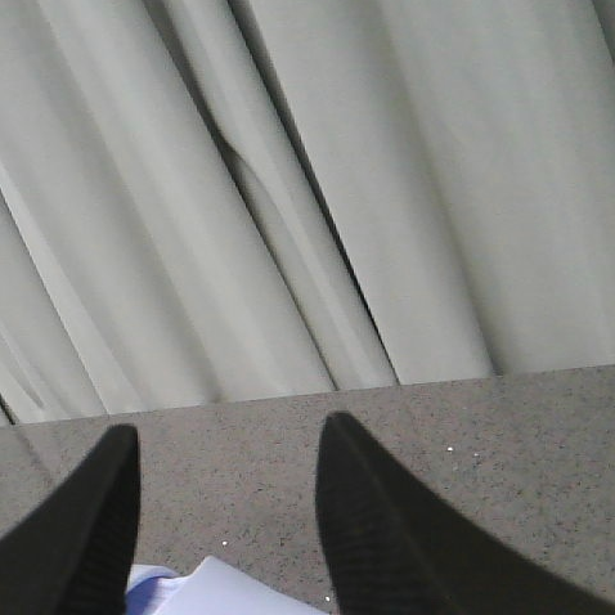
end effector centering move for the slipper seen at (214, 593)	Left 0.01 m, down 0.13 m
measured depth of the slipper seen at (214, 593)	0.25 m
